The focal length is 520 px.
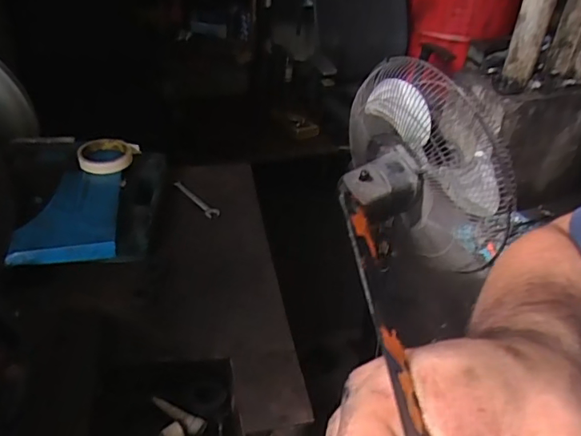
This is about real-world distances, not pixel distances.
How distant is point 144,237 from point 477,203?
616 millimetres

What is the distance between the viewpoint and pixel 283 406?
638 millimetres

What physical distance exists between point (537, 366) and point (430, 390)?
0.123ft

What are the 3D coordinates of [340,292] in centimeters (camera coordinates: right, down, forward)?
(19.3, 28.6, 199.5)

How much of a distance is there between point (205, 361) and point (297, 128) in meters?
2.016

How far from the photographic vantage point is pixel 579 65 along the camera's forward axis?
2209 mm

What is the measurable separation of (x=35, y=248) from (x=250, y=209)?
37.9 centimetres

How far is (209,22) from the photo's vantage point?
8.607ft

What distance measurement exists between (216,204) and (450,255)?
1.678ft

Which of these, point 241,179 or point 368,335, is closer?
point 241,179

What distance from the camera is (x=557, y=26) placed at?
6.837ft

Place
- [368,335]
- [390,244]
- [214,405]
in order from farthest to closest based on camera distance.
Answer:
[368,335]
[390,244]
[214,405]

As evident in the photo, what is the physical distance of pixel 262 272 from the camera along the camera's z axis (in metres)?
0.858

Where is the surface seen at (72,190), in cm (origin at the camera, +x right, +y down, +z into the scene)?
(-35.8, -4.5, 85.0)

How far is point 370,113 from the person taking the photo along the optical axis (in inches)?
47.78

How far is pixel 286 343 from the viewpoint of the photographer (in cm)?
72.3

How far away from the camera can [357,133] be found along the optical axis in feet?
3.959

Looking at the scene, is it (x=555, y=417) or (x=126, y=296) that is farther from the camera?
(x=126, y=296)

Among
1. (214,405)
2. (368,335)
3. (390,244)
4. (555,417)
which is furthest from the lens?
(368,335)

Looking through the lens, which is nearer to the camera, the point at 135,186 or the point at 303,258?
the point at 135,186

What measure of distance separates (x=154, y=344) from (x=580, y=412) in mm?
330

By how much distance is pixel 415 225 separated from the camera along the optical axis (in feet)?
3.839

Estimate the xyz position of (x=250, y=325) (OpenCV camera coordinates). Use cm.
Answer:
(-5.9, 15.8, 75.9)
